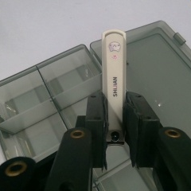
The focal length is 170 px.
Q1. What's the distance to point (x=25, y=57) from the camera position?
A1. approx. 261 mm

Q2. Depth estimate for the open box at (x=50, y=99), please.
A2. approx. 189 mm

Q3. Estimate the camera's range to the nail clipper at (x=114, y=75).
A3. approx. 88 mm

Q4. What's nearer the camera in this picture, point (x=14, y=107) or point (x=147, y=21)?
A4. point (x=14, y=107)

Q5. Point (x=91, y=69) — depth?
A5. approx. 240 mm

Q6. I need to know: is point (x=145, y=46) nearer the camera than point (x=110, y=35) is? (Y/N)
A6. N

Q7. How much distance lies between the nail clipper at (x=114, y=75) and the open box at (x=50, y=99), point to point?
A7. approx. 118 mm

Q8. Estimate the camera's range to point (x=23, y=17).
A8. approx. 292 mm

